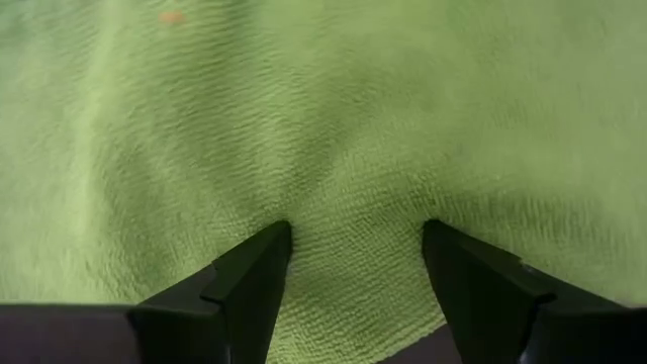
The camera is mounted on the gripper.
Please tell me the depth of the spot at pixel (x=541, y=89) as seen from the camera.
(A) 99 mm (B) 199 mm
A
The spot at pixel (x=216, y=251) is less than 68 mm from camera, true?
(A) Yes (B) No
B
Give the depth of the spot at pixel (x=373, y=263) relative to the camera.
(A) 53 mm (B) 107 mm (C) 26 mm
B
Can you tell me which is farther away, the spot at pixel (x=266, y=257) or the spot at pixel (x=394, y=73)?
(A) the spot at pixel (x=266, y=257) (B) the spot at pixel (x=394, y=73)
B
Estimate the distance from the camera to the spot at pixel (x=541, y=61).
(A) 98 mm (B) 65 mm
A
What distance separates the spot at pixel (x=266, y=257) from the spot at pixel (x=146, y=293)?
(A) 85 mm (B) 58 mm (C) 40 mm (D) 124 mm
B
